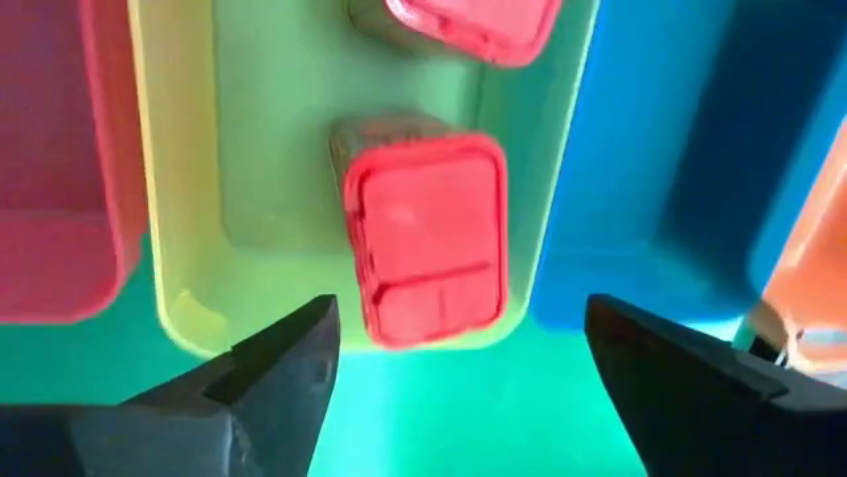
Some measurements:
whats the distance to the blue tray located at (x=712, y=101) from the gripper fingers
approx. 197mm
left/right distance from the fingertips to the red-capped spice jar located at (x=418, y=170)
left: 13mm
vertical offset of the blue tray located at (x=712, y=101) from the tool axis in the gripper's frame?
up: 46mm
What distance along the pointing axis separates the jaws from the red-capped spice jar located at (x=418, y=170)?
approx. 14mm
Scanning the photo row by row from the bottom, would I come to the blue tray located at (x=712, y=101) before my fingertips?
no
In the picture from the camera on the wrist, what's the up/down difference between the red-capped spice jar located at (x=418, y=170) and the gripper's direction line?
up: 34mm
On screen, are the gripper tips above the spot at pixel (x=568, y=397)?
yes
